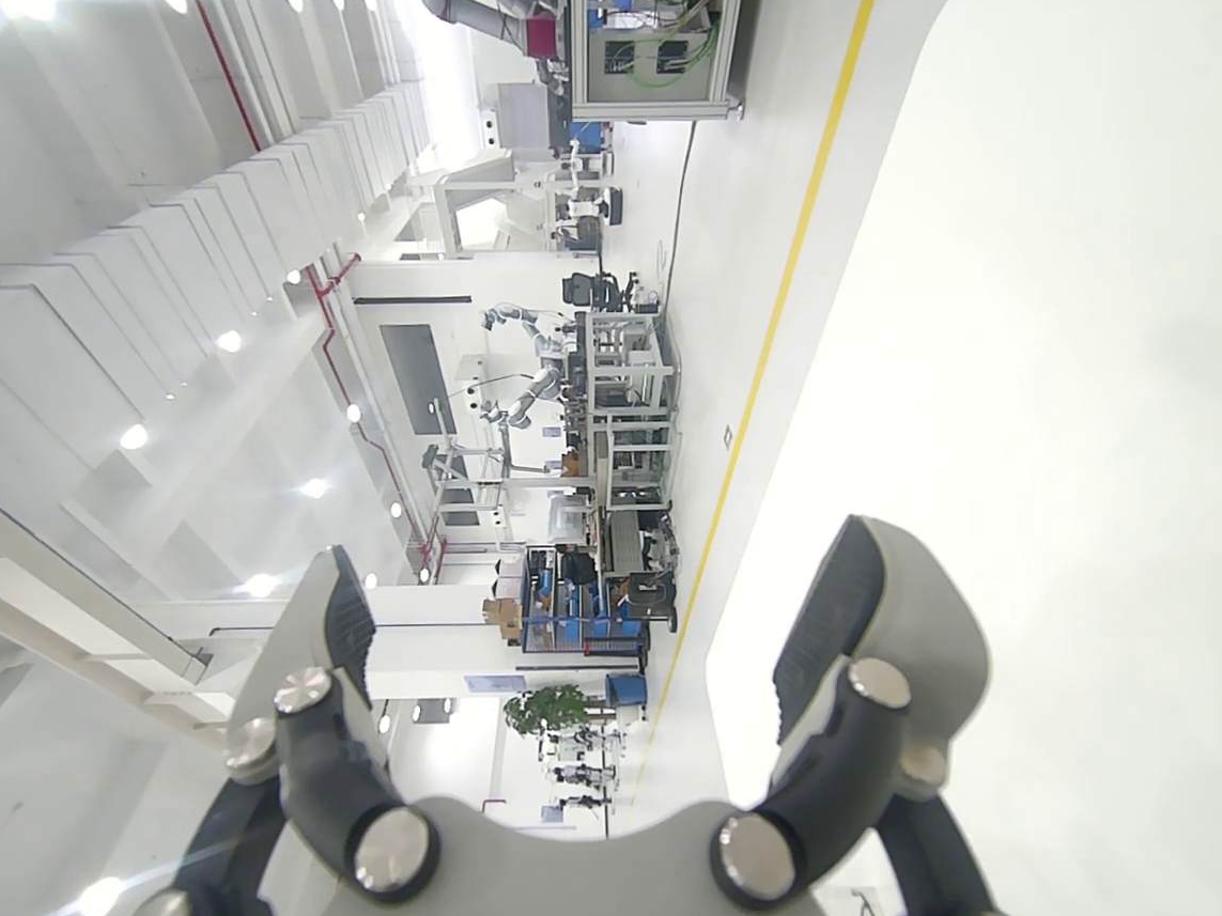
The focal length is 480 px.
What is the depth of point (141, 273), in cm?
323.2
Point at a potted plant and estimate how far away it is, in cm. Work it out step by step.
Location: (554, 705)
Endpoints: (506, 718), (584, 700)
Size in the image = √((584 − 506)² + (718 − 700)²) = 80 px
Actual size ≈ 108.1 cm
Distance = focal length × actual size ÷ size in the image = 480 × 108.1 ÷ 80 = 648.6 cm
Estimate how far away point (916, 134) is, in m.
0.36
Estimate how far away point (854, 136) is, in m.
1.59
